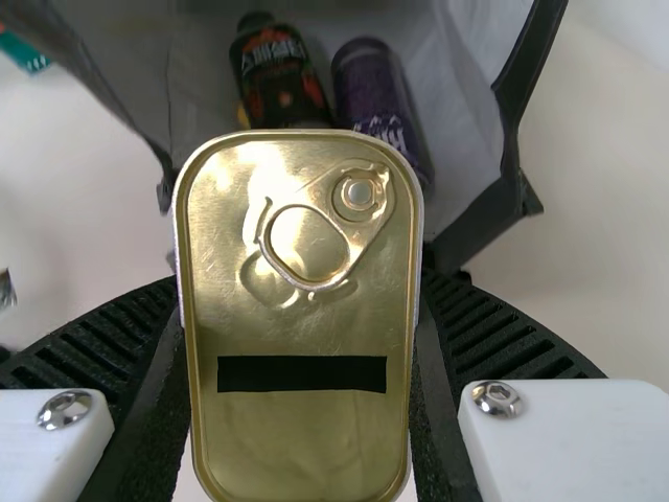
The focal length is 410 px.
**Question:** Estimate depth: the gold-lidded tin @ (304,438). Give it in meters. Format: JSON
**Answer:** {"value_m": 0.097}

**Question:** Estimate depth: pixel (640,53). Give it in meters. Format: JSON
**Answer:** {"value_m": 0.357}

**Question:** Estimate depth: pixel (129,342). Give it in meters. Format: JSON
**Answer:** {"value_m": 0.085}

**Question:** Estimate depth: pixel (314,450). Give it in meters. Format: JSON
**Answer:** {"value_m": 0.098}

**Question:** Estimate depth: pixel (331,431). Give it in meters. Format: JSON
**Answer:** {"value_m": 0.097}

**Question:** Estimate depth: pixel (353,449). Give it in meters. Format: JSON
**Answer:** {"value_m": 0.098}

